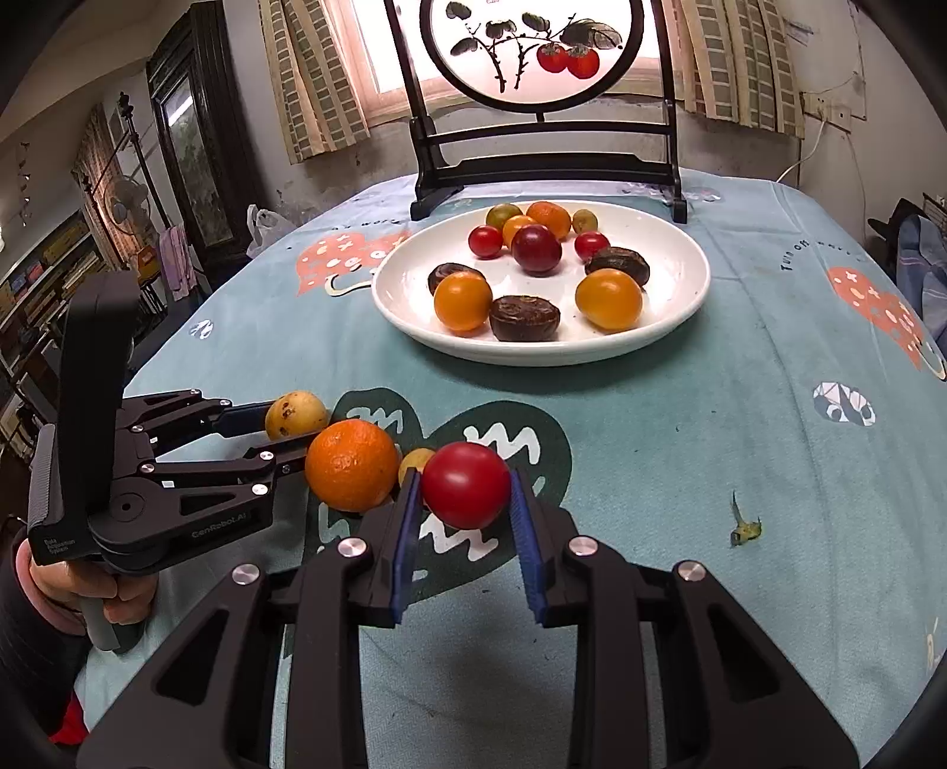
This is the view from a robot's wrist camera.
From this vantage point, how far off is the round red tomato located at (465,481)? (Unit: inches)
around 4.3in
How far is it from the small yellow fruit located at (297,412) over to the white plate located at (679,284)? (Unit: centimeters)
around 26.8cm
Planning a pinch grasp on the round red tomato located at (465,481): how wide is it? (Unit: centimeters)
around 2.9cm
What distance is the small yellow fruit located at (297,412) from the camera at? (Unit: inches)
around 7.4in
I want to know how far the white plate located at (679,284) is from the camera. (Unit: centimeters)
around 22.6cm
